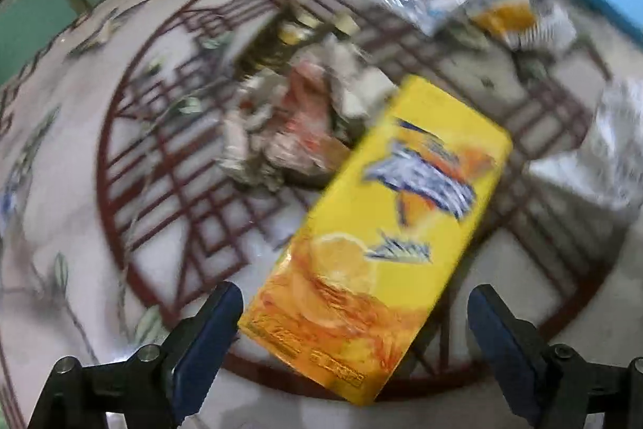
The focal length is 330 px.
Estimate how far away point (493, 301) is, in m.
0.097
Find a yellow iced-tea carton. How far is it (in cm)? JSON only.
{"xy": [372, 258], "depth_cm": 11.4}
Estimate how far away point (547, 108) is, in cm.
19.3
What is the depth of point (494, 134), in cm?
13.4
